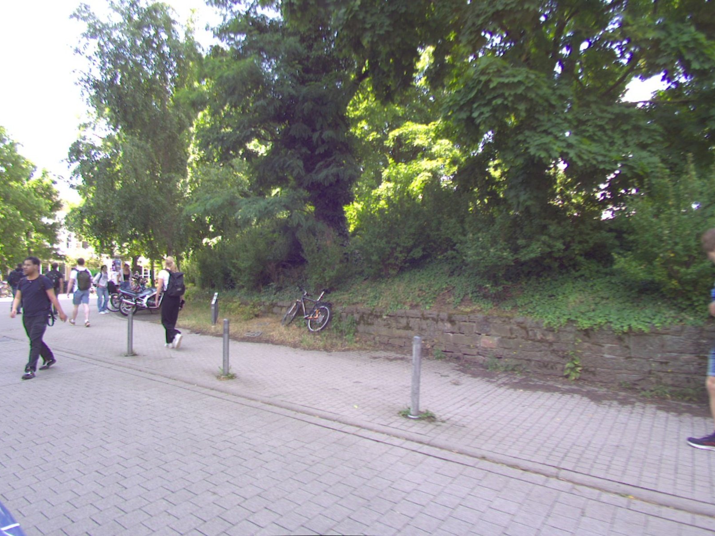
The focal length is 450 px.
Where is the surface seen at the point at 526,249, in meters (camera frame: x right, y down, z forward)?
(2.84, -0.32, 7.77)

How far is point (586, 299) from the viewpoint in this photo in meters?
6.45

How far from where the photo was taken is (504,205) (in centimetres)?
811

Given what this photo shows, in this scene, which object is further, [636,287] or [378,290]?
[378,290]

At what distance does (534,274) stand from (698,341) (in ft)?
8.52

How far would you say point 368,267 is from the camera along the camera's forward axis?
11.2m

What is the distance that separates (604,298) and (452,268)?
315 cm

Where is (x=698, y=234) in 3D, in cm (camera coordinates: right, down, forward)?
(377, -37, 521)

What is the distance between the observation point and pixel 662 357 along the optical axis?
542 centimetres

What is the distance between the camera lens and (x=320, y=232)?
11804 mm

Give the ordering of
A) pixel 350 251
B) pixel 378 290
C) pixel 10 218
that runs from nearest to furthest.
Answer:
pixel 378 290 < pixel 350 251 < pixel 10 218

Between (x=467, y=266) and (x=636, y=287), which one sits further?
(x=467, y=266)

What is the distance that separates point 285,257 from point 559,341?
873 cm

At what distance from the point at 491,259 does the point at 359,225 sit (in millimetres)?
6115

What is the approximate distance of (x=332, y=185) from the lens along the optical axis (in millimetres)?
11272

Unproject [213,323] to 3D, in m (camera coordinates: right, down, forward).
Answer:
(-3.63, 1.37, 11.03)

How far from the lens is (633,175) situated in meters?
6.23

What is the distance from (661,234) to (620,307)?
3.45 feet

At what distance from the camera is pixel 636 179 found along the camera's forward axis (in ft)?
21.2

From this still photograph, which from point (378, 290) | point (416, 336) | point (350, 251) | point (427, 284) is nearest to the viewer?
point (416, 336)

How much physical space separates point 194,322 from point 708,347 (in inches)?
409

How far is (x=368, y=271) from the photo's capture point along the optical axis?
9.85 metres

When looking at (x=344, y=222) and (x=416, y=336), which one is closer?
(x=416, y=336)
